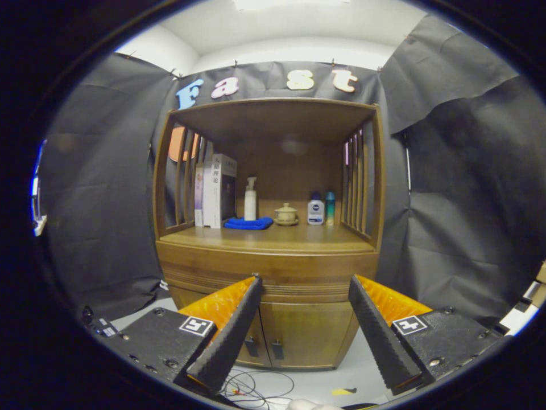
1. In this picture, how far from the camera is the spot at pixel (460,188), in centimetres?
45 cm
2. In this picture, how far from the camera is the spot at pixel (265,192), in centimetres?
73 cm
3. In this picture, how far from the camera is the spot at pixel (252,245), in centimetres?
41 cm
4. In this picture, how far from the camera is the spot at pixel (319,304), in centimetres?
37 cm
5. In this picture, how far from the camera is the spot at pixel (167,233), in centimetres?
45 cm
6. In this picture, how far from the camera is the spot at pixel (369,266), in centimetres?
34 cm
